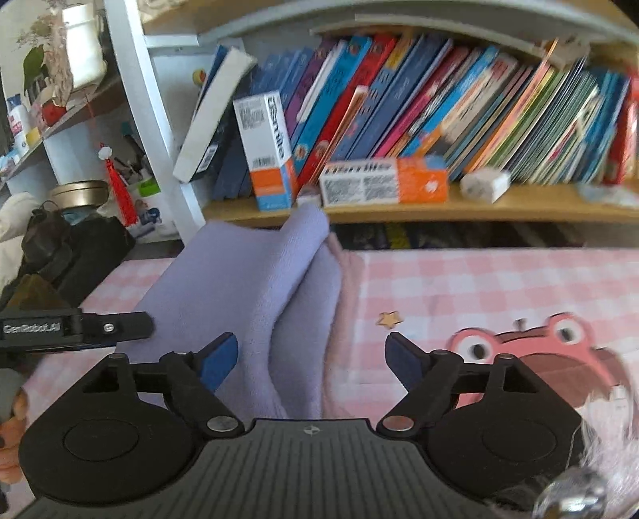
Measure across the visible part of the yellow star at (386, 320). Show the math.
True span ≈ 2.2 cm
Opposite edges: (376, 322), (402, 319)
Apparent span = √((402 - 376)² + (322 - 319)²) = 26 px
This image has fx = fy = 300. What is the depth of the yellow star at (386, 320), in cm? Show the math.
Distance from the camera = focal length × true span / apparent span = 300 × 2.2 / 26 = 25.4 cm
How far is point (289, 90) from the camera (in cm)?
32.2
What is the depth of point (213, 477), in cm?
4.1
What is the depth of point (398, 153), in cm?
33.4
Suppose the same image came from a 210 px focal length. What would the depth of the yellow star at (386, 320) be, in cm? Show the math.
Distance from the camera = focal length × true span / apparent span = 210 × 2.2 / 26 = 17.8 cm
